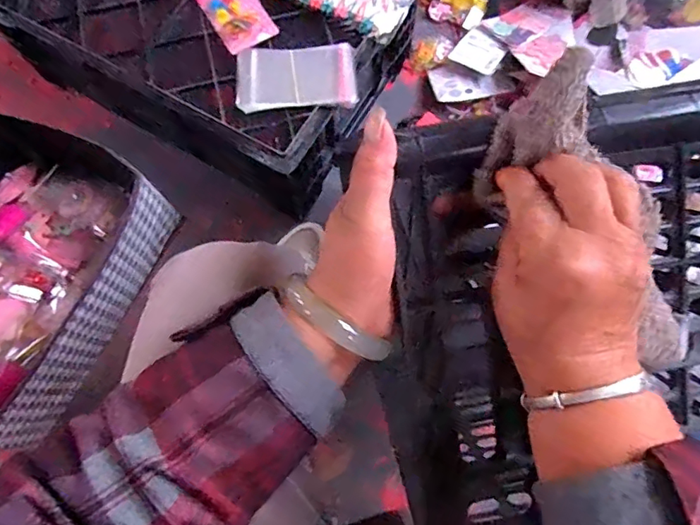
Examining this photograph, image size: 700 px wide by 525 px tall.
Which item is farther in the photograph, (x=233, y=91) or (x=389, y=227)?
(x=233, y=91)

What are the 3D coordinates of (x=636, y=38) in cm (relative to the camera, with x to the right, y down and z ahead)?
(50.9, -39.8, 90.6)

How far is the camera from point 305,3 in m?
0.772

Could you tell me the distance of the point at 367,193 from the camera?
0.876 feet

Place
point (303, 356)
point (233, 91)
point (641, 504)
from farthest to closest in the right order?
1. point (233, 91)
2. point (303, 356)
3. point (641, 504)

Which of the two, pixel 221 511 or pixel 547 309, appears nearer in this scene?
pixel 547 309

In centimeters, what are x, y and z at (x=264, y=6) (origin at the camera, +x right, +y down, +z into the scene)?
(-12.9, -38.6, 77.2)

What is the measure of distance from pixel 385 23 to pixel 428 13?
28.5cm

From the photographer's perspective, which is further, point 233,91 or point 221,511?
point 233,91

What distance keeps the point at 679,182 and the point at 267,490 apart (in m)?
0.308

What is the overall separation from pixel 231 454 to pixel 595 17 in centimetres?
99.4

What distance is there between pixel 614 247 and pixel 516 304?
0.051 meters

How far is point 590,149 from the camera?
28.1cm

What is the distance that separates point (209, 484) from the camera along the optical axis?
0.283 meters

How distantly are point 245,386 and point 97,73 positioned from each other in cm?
82.6

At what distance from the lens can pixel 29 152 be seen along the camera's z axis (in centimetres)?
82.1

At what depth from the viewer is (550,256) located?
23.8 centimetres

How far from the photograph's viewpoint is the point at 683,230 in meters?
0.319

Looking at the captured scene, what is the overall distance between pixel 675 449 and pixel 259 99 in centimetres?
64.9

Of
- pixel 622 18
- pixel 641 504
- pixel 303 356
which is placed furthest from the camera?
pixel 622 18

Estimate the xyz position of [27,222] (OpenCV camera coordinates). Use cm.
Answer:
(-50.6, -6.4, 81.3)

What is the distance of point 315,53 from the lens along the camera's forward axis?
0.756 meters

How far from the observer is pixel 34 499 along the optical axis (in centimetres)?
26.5
